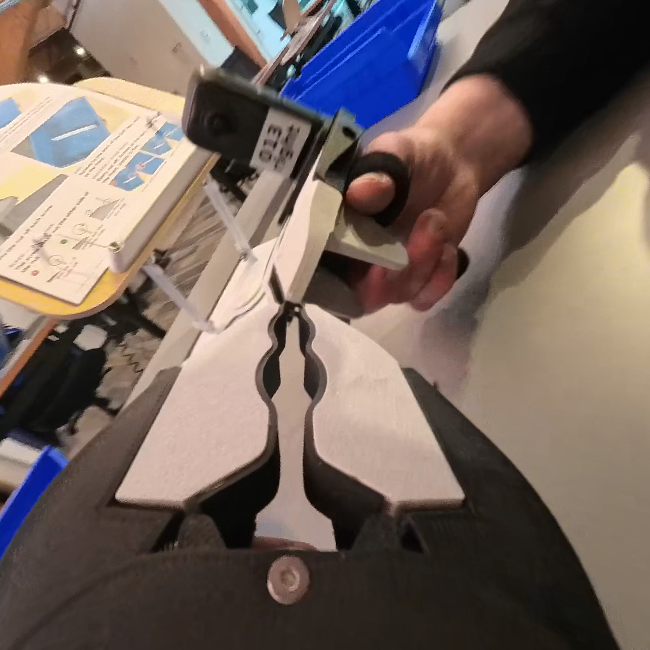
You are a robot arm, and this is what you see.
Q: Which object lies further away from the lens, the spot at pixel (393, 417) or the spot at pixel (587, 587)?
Options: the spot at pixel (393, 417) | the spot at pixel (587, 587)
A: the spot at pixel (393, 417)
Q: camera to the spot at pixel (434, 336) distance pls
Options: 19.0 in | 34.7 in | 10.4 in
A: 10.4 in
Q: Let me know the depth of the spot at pixel (11, 96).
Options: 17.3 in | 58.8 in | 31.9 in
A: 17.3 in
Q: The spot at pixel (536, 471) is how far from the camera?
Options: 14.5 in | 7.0 in | 29.8 in
A: 7.0 in
Q: At what distance from the camera does the spot at pixel (530, 265) appear?
Options: 9.9 in | 16.8 in
A: 9.9 in
Q: What's the range from the camera to the spot at pixel (513, 254)?
Options: 10.5 in | 15.8 in | 23.8 in | 35.8 in
A: 10.5 in
